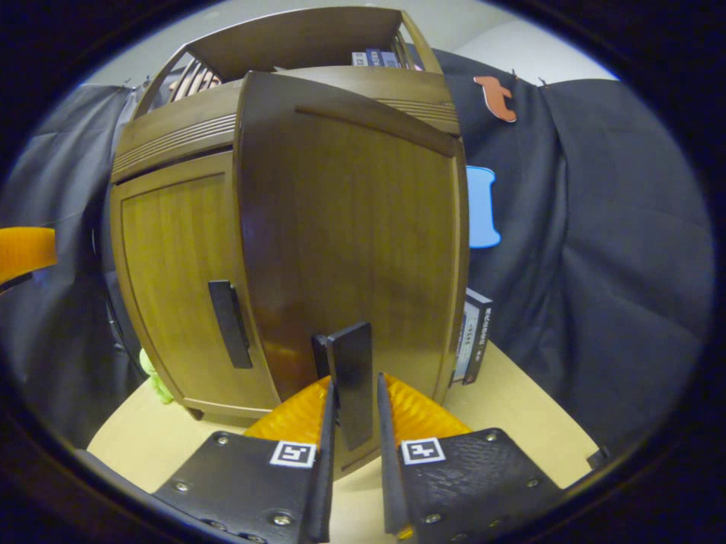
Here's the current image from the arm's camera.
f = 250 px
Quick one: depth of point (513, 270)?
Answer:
That's 79.3 cm.
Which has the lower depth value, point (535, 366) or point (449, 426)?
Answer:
Point (449, 426), it seems.
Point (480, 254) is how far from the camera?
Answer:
Point (480, 254) sits about 78.5 cm away.
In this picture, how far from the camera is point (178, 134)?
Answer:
About 20.2 cm from the camera.
